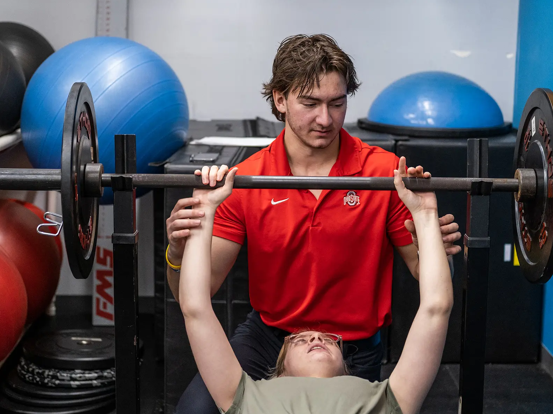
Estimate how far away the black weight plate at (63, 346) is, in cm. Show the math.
Opposite edges: (23, 353), (115, 347)
Physical size: about 39.0 cm
Size in pixels = sqrt((115 - 23)^2 + (353 - 347)^2) = 92 px
Focal length: about 660 px
Depth = focal length * physical size / size in pixels = 660 * 39.0 / 92 = 279.8 cm
